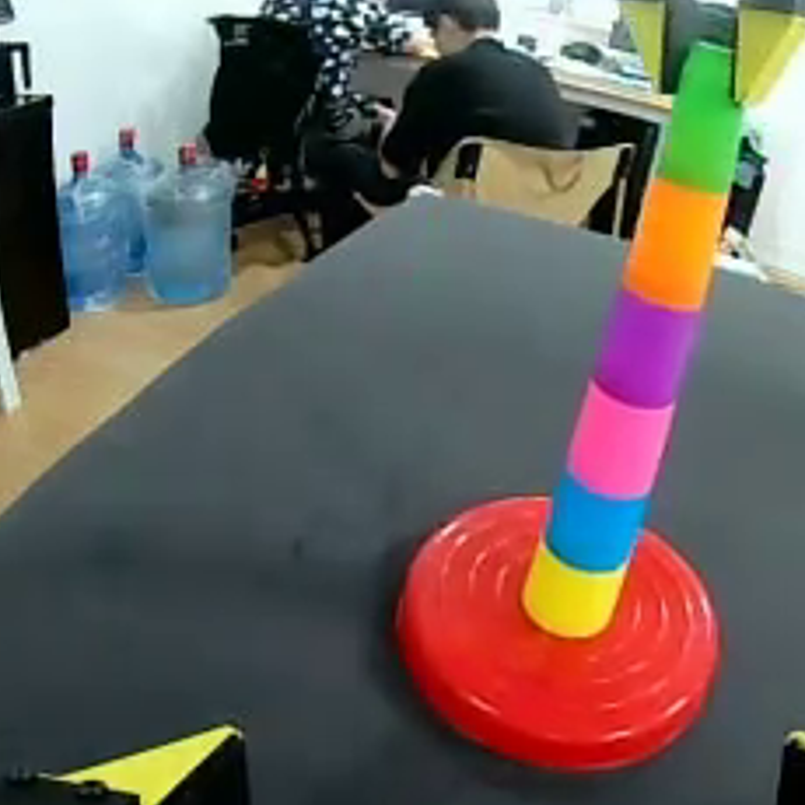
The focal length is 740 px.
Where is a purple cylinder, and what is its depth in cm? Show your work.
Pixel: (652, 337)
Edge pixels: (630, 404), (659, 307)
Size in pixels = sqrt((659 - 630)**2 + (404 - 307)**2) = 101 px
True size ~ 4.1 cm
Distance from the camera = focal length * true size / size in pixels = 740 * 4.1 / 101 = 30.0 cm
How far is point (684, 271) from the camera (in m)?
0.26
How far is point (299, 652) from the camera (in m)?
0.35
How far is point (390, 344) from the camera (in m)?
0.61
